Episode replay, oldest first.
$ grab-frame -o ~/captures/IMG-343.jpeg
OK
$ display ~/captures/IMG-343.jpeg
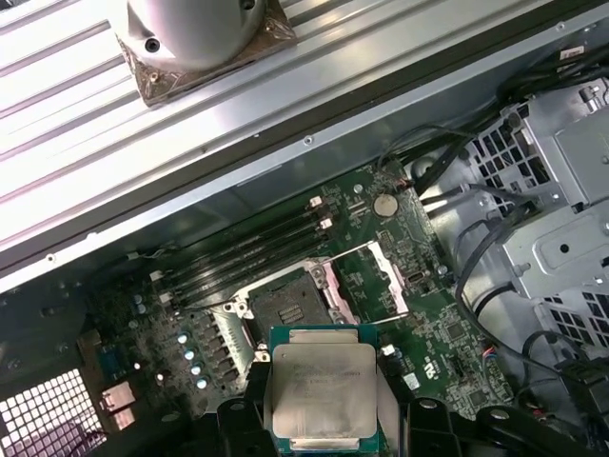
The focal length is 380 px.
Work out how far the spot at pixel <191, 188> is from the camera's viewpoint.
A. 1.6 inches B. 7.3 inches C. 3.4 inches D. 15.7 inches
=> B. 7.3 inches
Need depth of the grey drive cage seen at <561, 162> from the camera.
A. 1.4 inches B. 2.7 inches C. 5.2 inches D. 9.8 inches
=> D. 9.8 inches
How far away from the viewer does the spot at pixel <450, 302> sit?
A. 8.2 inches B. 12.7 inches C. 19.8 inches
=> B. 12.7 inches
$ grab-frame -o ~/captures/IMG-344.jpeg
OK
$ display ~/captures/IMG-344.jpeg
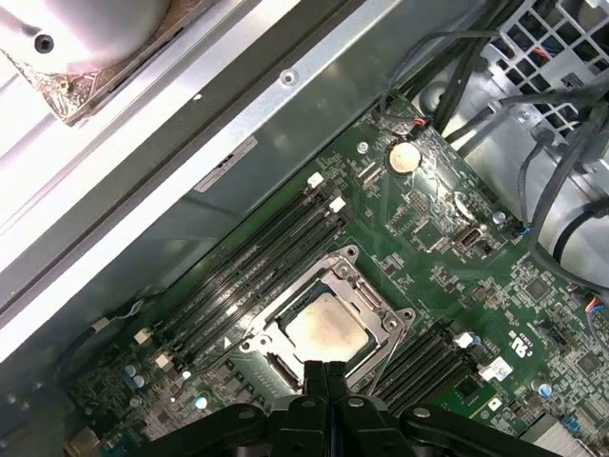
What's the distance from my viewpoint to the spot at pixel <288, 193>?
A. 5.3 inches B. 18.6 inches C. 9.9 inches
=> C. 9.9 inches
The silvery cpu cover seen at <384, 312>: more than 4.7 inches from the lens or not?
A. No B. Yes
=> B. Yes
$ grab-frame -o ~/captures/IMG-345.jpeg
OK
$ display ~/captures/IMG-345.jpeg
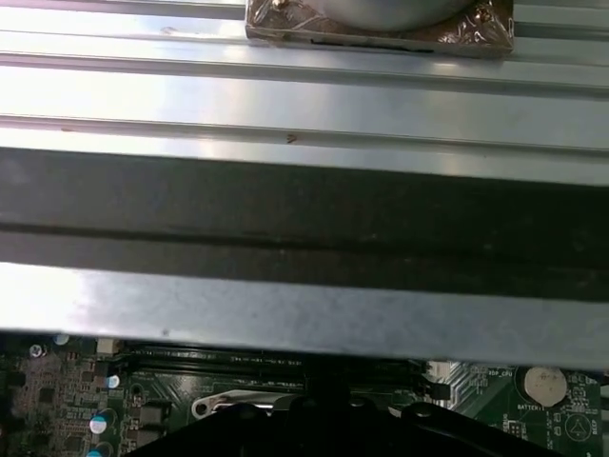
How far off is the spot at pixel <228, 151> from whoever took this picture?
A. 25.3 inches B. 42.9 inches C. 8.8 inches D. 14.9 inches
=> C. 8.8 inches
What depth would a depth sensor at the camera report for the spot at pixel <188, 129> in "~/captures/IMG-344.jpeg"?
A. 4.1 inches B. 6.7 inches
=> A. 4.1 inches
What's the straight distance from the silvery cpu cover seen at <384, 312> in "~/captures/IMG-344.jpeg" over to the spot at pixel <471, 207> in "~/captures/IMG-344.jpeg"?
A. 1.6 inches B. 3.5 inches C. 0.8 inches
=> B. 3.5 inches
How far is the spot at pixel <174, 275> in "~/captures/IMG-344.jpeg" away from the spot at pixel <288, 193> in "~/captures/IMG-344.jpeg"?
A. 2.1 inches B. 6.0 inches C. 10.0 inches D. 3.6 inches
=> D. 3.6 inches
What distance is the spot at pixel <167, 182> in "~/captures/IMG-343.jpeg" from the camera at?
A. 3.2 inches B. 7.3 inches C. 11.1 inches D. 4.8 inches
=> B. 7.3 inches
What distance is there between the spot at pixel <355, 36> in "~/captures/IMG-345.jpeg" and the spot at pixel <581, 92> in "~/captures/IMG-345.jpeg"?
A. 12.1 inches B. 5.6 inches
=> B. 5.6 inches
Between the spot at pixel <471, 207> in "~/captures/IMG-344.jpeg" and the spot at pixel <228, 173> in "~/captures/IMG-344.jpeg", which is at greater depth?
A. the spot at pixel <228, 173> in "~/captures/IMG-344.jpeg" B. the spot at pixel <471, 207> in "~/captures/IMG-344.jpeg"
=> B. the spot at pixel <471, 207> in "~/captures/IMG-344.jpeg"
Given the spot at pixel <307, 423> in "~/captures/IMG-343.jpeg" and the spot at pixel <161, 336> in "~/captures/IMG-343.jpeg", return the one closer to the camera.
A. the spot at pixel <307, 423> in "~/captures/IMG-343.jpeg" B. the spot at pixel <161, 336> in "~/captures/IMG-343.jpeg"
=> A. the spot at pixel <307, 423> in "~/captures/IMG-343.jpeg"
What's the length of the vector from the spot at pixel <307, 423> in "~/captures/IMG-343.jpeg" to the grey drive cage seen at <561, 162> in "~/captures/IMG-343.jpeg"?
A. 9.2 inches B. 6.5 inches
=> A. 9.2 inches
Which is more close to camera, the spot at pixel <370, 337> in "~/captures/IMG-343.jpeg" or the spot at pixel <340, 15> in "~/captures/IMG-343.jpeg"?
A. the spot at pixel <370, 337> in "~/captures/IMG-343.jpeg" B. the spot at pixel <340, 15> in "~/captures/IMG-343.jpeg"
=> A. the spot at pixel <370, 337> in "~/captures/IMG-343.jpeg"
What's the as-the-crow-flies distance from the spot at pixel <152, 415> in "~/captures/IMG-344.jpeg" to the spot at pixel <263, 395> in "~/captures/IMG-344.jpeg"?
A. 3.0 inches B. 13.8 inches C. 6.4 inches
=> A. 3.0 inches
